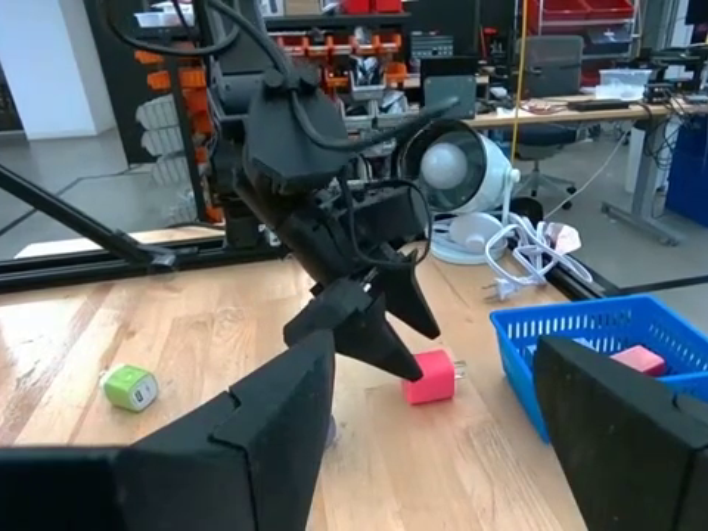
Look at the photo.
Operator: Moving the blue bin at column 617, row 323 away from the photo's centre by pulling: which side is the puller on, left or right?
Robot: Right
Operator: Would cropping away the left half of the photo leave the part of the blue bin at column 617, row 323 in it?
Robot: Yes
